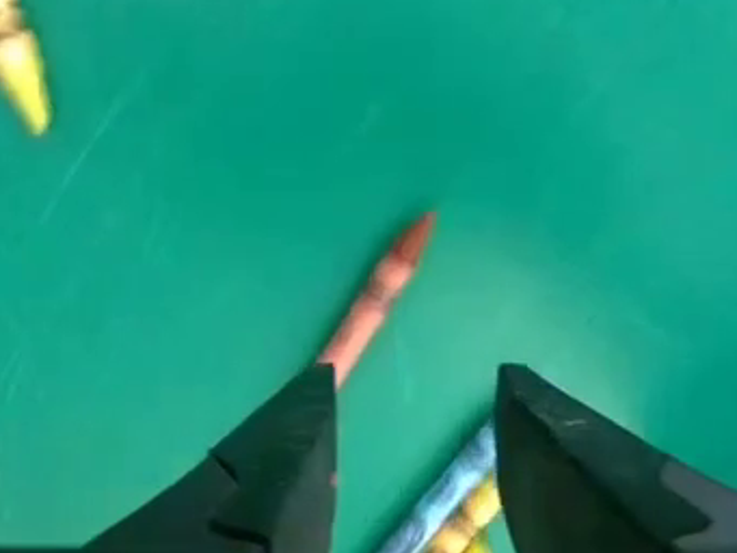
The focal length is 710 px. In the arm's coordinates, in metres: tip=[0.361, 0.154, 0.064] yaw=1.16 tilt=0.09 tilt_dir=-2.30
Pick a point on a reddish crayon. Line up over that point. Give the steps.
Reddish crayon: pixel (372, 305)
Where the gripper would land: (429, 274)
Error right in the image ≈ -0.014 m
Error up in the image ≈ -0.006 m
Image right, in the arm's axes = (cos(yaw), sin(yaw)) = (cos(1.16), sin(1.16)) = (0.399, 0.917)
Image up, in the arm's axes = (-sin(yaw), cos(yaw)) = (-0.917, 0.399)
Move = error right * image right + error up * image up = -0.014 * (0.399, 0.917) + (-0.006) * (-0.917, 0.399) = (0.000, -0.015) m
Goal = tip + move = (0.361, 0.154) + (0.000, -0.015) = (0.361, 0.139) m
Distance to move = sqrt(0.000^2 + (-0.015)^2) = 0.015 m
Lined up before the move (within 0.02 m)? 0.015 < 0.02, so yes
